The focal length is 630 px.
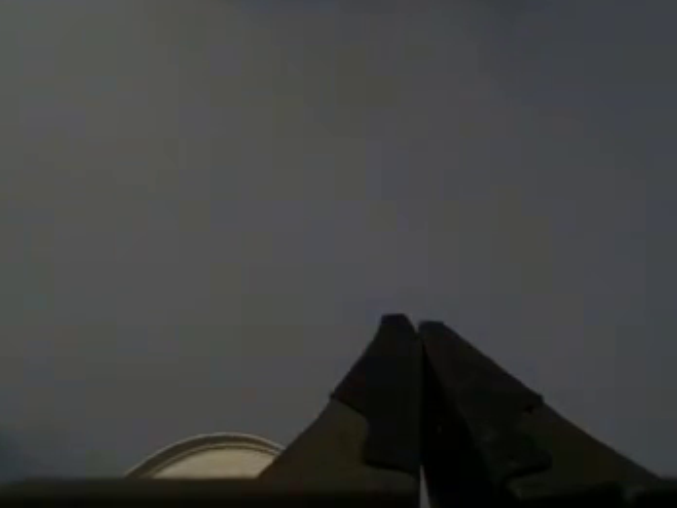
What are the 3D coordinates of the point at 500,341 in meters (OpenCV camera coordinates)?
(0.054, 0.029, 0.207)

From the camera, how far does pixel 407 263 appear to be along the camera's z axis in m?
0.238

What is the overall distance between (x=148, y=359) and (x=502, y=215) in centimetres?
14.9

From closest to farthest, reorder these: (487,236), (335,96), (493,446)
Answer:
(493,446), (487,236), (335,96)

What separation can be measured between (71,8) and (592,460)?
0.516 meters

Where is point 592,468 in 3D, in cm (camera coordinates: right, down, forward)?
(2.5, 2.1, 6.0)

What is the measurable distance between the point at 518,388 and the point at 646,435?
12.1 centimetres

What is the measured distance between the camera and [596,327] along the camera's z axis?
0.654 ft

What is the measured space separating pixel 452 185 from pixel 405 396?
188 mm

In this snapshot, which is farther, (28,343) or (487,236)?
(28,343)

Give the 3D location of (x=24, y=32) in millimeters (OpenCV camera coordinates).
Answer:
(-236, -167, 480)

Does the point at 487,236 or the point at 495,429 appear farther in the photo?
the point at 487,236

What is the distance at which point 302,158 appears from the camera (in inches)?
11.56

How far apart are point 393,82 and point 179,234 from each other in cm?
12.5

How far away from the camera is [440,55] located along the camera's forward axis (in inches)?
12.08

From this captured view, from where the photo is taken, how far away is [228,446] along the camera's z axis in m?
0.184

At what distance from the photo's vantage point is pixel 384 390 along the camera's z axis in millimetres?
78

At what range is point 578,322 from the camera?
203 mm

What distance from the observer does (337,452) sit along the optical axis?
6.3 centimetres

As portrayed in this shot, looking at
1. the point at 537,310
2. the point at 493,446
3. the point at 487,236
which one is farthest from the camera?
the point at 487,236

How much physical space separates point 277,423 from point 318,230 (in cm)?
8.3

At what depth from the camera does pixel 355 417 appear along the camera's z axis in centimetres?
7.1

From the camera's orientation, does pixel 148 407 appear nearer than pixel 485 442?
No
